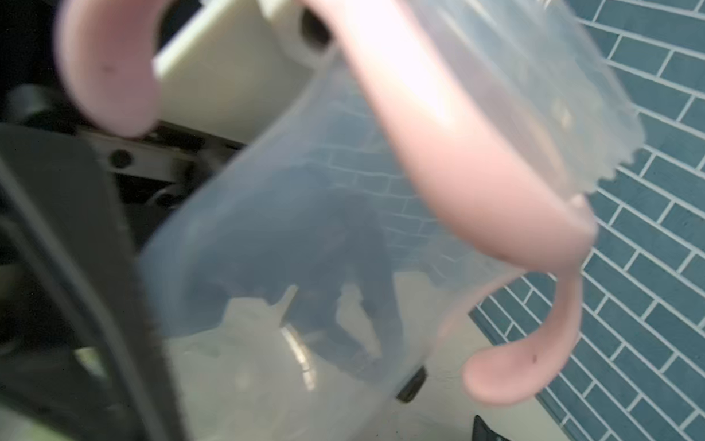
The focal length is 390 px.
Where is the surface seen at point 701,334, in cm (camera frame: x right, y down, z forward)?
(48.5, 14.4, 44.7)

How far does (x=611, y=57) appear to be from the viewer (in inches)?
23.55

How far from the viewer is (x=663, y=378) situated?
0.482m

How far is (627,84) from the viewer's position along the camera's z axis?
1.865ft

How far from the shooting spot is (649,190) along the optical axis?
524mm

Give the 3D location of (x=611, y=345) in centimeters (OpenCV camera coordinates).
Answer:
(42.7, 19.1, 55.6)

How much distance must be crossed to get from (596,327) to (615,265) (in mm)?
103

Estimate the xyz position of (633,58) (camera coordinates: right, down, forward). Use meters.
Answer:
(0.439, -0.237, 0.564)

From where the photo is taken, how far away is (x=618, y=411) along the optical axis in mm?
533

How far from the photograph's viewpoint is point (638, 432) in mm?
501

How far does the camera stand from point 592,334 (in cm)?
58.5

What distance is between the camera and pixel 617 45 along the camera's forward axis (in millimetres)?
590

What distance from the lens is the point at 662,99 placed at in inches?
20.48
